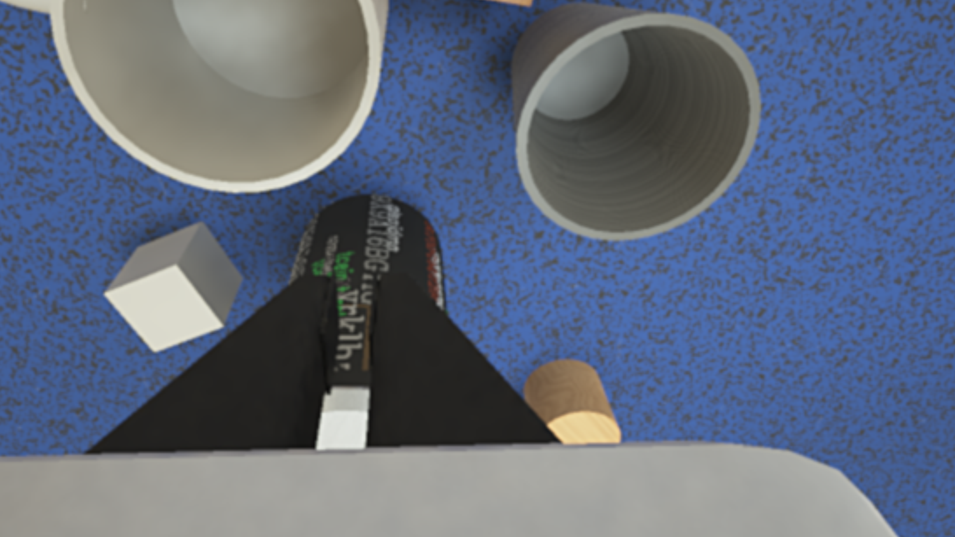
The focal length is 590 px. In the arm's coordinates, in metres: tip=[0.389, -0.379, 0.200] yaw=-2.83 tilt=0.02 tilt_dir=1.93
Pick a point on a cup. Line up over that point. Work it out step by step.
Cup: at (628, 118)
Where the gripper would land: (383, 69)
Offset right in the picture ≈ 0.095 m
Offset up in the picture ≈ -0.014 m
Picture right, in the arm's axes = (cos(yaw), sin(yaw)) = (cos(-2.83), sin(-2.83)) = (-0.952, -0.307)
Picture up, in the arm's axes = (-sin(yaw), cos(yaw)) = (0.307, -0.952)
Move = offset right × picture right + offset up × picture up = 0.095 × (-0.952, -0.307) + (-0.014) × (0.307, -0.952) = (-0.095, -0.016) m
Target = tip + move = (0.389, -0.379) + (-0.095, -0.016) = (0.294, -0.395) m
Distance to move = √((-0.095)² + (-0.016)²) = 0.096 m
Lined up to begin with (within 0.02 m)? 0.096 ≥ 0.02, so no
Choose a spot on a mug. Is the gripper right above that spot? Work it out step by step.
Mug: at (210, 20)
Where the gripper would land: (383, 69)
Offset right in the picture ≈ -0.065 m
Offset up in the picture ≈ 0.021 m
Picture right, in the arm's axes = (cos(yaw), sin(yaw)) = (cos(-2.83), sin(-2.83)) = (-0.952, -0.307)
Picture up, in the arm's axes = (-sin(yaw), cos(yaw)) = (0.307, -0.952)
Move = offset right × picture right + offset up × picture up = -0.065 × (-0.952, -0.307) + 0.021 × (0.307, -0.952) = (0.068, 0.000) m
Target = tip + move = (0.389, -0.379) + (0.068, 0.000) = (0.457, -0.379) m
Distance to move = √(0.068² + 0.000²) = 0.068 m
Lined up (within 0.02 m)? 0.068 ≥ 0.02, so no
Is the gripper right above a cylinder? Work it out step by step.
Cylinder: at (572, 403)
Where the gripper would land: (383, 69)
Offset right in the picture ≈ 0.089 m
Offset up in the picture ≈ -0.159 m
Picture right, in the arm's axes = (cos(yaw), sin(yaw)) = (cos(-2.83), sin(-2.83)) = (-0.952, -0.307)
Picture up, in the arm's axes = (-sin(yaw), cos(yaw)) = (0.307, -0.952)
Move = offset right × picture right + offset up × picture up = 0.089 × (-0.952, -0.307) + (-0.159) × (0.307, -0.952) = (-0.134, 0.124) m
Target = tip + move = (0.389, -0.379) + (-0.134, 0.124) = (0.255, -0.255) m
Distance to move = √((-0.134)² + 0.124²) = 0.183 m
Lined up (within 0.02 m)? 0.183 ≥ 0.02, so no
